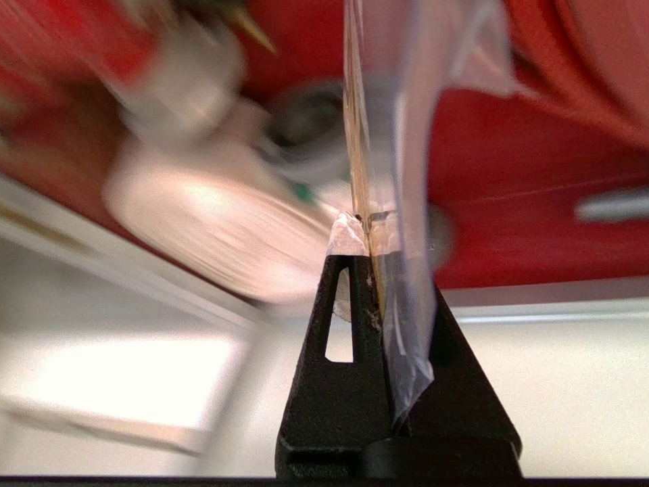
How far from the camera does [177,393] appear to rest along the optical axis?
69.6cm

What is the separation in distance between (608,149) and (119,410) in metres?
0.823

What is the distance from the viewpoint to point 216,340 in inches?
27.18

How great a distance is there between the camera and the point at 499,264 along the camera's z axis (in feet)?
1.620

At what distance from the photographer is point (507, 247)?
0.500 m

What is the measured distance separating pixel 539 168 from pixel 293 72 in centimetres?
28.1

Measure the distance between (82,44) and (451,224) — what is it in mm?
430

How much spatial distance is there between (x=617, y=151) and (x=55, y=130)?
21.14 inches

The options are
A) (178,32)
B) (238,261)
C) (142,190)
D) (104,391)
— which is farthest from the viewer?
(104,391)

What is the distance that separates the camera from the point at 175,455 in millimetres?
680

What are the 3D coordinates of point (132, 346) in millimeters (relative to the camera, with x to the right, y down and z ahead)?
(-351, 189, 805)

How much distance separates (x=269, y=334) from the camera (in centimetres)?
55.4

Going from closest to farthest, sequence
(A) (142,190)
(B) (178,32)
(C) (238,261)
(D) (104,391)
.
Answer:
(B) (178,32) < (A) (142,190) < (C) (238,261) < (D) (104,391)

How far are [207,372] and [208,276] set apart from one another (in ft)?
0.737

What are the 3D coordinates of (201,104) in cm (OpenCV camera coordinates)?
(-8.2, -9.3, 29.4)

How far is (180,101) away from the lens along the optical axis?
11.34 inches

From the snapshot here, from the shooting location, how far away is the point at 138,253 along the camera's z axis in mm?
449

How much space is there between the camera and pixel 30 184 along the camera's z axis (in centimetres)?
37.5

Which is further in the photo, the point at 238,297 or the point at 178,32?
the point at 238,297

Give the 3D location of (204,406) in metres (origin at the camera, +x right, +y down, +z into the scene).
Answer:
(-0.177, 0.242, 0.651)

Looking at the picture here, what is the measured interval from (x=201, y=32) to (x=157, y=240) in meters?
0.224

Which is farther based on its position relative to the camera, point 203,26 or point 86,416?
point 86,416

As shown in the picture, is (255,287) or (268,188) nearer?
(268,188)
